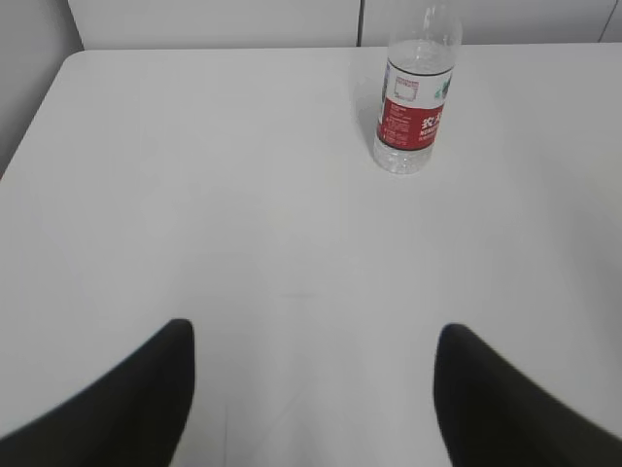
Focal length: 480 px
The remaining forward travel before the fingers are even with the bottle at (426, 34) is thirty-four centimetres.
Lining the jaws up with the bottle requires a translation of nine centimetres to the right and seven centimetres up.
